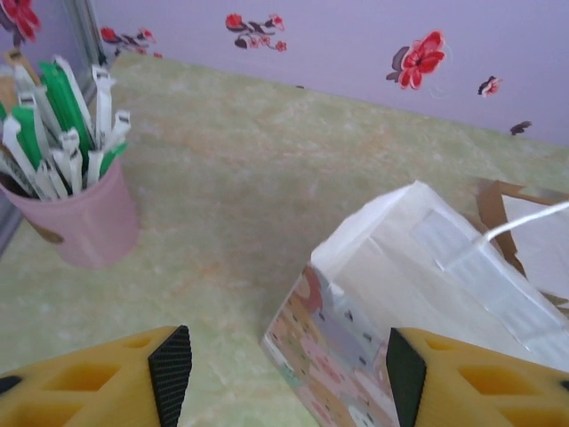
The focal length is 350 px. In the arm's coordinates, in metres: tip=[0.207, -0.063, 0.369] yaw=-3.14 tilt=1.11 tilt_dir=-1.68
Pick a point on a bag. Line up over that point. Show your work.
Bag: at (404, 262)
Where the gripper would land: (220, 413)
Error right in the image ≈ 0.143 m
Error up in the image ≈ 0.113 m
Image right, in the arm's axes = (cos(yaw), sin(yaw)) = (cos(-3.14), sin(-3.14)) = (-1.000, -0.002)
Image up, in the arm's axes = (-sin(yaw), cos(yaw)) = (0.002, -1.000)
Move = error right * image right + error up * image up = 0.143 * (-1.000, -0.002) + 0.113 * (0.002, -1.000) = (-0.143, -0.113) m
New position = tip + move = (0.207, -0.063) + (-0.143, -0.113) = (0.064, -0.176) m
Distance to move = sqrt((-0.143)^2 + (-0.113)^2) = 0.182 m
Lined up to begin with (within 0.02 m)? 0.182 >= 0.02, so no
